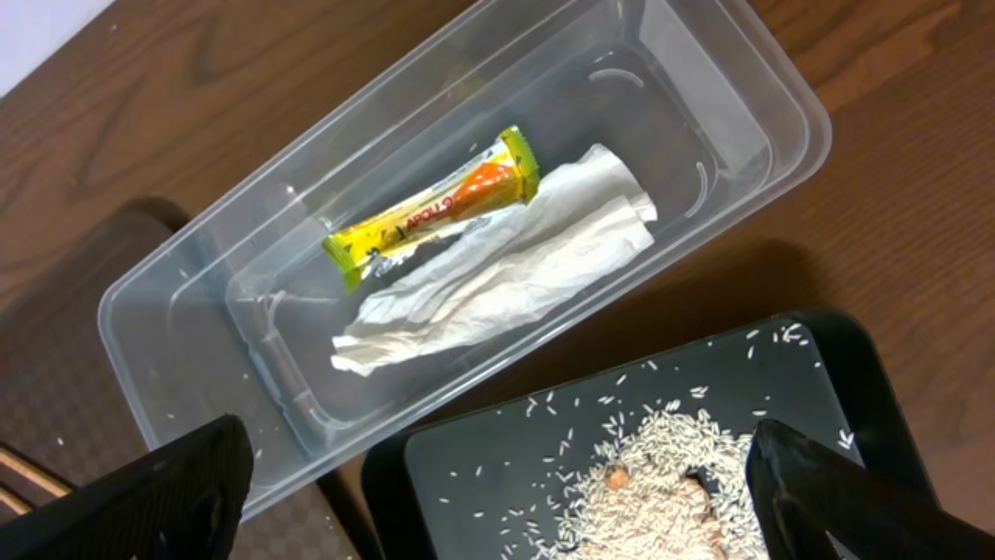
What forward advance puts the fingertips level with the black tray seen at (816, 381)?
15.0 cm
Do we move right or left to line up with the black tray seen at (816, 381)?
right
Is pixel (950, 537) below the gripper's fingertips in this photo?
yes
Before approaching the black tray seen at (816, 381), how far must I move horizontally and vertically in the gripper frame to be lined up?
right 17.3 cm, then down 9.1 cm
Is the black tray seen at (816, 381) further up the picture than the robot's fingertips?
yes
